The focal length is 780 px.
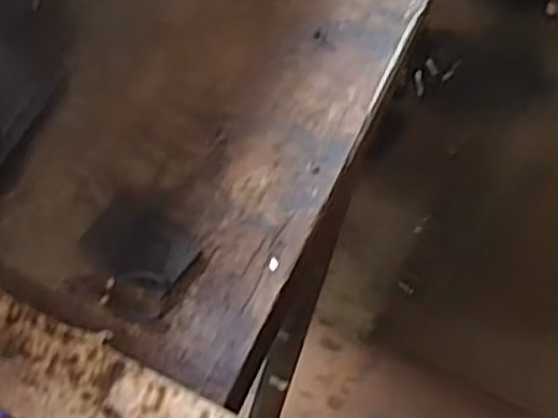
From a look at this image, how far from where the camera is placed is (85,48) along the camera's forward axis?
36.06 inches

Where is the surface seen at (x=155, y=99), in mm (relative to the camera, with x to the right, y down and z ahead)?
(-141, -125, 890)

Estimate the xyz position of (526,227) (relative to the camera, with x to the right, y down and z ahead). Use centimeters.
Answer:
(48.5, 3.6, 152.6)

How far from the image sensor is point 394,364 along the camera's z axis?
5.136 ft

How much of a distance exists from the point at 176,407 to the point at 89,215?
237 mm

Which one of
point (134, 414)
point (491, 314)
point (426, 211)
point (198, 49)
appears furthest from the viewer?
point (426, 211)

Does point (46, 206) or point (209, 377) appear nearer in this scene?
point (209, 377)

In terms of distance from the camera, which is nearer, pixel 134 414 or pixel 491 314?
pixel 134 414

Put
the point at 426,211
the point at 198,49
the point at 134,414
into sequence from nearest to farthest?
the point at 134,414 < the point at 198,49 < the point at 426,211

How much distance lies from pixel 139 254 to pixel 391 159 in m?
1.070

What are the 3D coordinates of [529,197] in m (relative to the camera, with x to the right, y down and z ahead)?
(0.491, -0.023, 1.526)

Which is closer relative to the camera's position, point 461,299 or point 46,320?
point 46,320

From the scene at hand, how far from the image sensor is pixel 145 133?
86.7 centimetres

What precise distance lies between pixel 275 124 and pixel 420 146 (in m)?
0.946

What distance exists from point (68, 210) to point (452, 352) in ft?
3.150

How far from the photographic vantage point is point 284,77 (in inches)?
35.07

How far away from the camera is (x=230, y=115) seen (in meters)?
0.877

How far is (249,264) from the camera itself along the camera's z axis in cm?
79.5

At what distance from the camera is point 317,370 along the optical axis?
159.1cm

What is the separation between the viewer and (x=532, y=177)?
1.525 meters

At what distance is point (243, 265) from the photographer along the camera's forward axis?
0.795 metres

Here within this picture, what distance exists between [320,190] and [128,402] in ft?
0.950

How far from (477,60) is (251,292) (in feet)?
3.845
